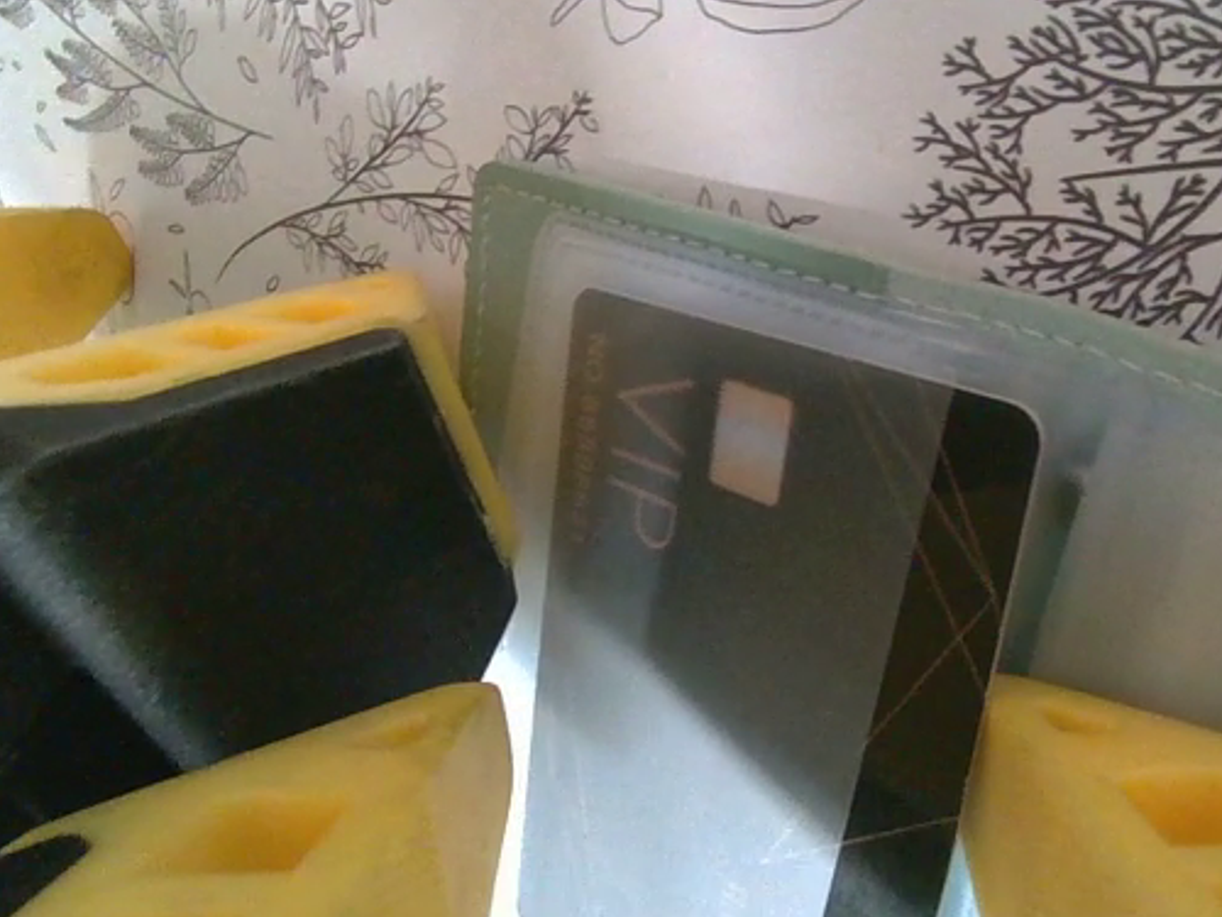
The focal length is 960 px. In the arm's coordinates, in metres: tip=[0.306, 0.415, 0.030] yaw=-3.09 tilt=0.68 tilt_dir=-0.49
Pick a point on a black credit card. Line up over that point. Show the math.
Black credit card: at (790, 519)
Spot straight below the gripper: (786, 685)
Offset right in the picture ≈ 0.001 m
Offset up in the picture ≈ 0.018 m
Picture right, in the arm's axes = (cos(yaw), sin(yaw)) = (cos(-3.09), sin(-3.09)) = (-0.999, -0.052)
Picture up, in the arm's axes = (-sin(yaw), cos(yaw)) = (0.052, -0.999)
Move = offset right × picture right + offset up × picture up = 0.001 × (-0.999, -0.052) + 0.018 × (0.052, -0.999) = (0.000, -0.018) m
Goal = tip + move = (0.306, 0.415) + (0.000, -0.018) = (0.306, 0.397) m
Distance to move = √(0.000² + (-0.018)²) = 0.018 m
Lined up before moving (within 0.02 m)? 0.018 < 0.02, so yes
